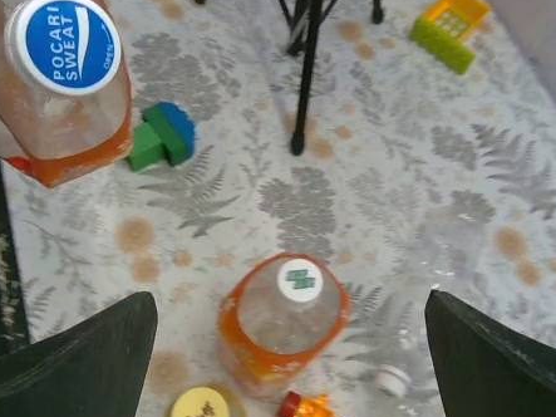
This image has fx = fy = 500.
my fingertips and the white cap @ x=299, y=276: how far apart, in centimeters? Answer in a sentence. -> The gap from the gripper tips to the white cap @ x=299, y=276 is around 16.0 centimeters.
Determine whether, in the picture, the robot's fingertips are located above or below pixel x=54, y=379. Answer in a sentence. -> In the picture, the robot's fingertips are above pixel x=54, y=379.
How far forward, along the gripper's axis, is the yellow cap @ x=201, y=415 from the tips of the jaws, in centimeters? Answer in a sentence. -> The forward distance from the fingertips along the approach axis to the yellow cap @ x=201, y=415 is 1.2 centimeters.
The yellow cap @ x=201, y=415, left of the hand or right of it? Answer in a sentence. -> To grasp the yellow cap @ x=201, y=415, the jaws have to slide left.
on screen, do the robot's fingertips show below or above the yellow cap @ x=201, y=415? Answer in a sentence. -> In the shot, the robot's fingertips are above the yellow cap @ x=201, y=415.
